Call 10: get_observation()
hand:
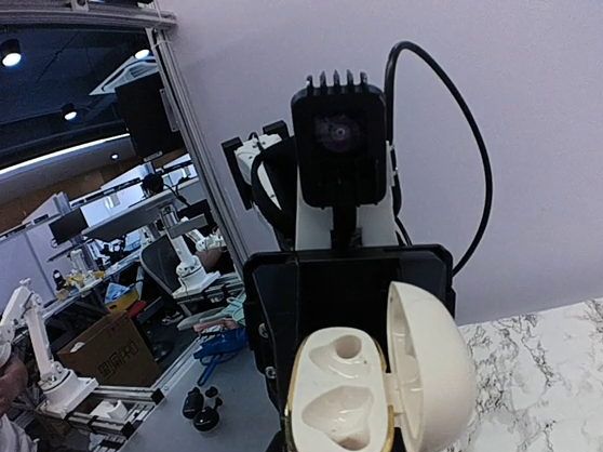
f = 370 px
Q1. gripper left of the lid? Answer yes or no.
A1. yes

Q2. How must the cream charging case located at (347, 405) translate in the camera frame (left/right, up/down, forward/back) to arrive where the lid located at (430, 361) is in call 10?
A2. right 0.7 inches / up 0.4 inches / back 0.1 inches

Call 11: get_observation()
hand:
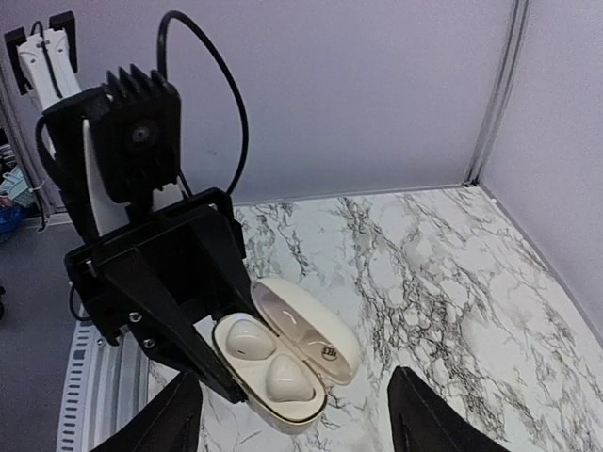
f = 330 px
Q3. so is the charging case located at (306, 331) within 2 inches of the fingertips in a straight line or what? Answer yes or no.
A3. yes

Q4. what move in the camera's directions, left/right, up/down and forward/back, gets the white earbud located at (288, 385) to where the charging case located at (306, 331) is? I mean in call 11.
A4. right 0.3 inches / up 0.6 inches / forward 0.6 inches

